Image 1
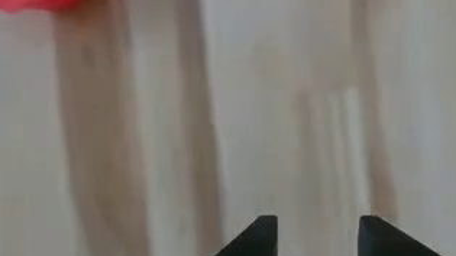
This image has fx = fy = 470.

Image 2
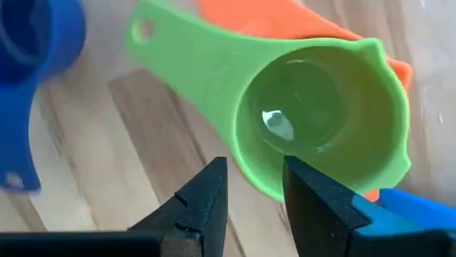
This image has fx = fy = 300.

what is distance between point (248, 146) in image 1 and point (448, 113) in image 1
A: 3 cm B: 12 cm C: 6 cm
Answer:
B
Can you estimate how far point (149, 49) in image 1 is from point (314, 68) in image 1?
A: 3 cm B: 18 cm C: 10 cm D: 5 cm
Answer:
C
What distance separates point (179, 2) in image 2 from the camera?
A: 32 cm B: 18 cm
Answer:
B
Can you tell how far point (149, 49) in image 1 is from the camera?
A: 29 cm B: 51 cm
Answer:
A
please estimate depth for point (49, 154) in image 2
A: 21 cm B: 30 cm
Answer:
A
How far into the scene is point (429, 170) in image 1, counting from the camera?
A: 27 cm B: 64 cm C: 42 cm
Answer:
A
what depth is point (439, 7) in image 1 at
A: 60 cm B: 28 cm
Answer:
B
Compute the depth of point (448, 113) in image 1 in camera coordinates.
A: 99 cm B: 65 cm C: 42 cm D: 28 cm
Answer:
D
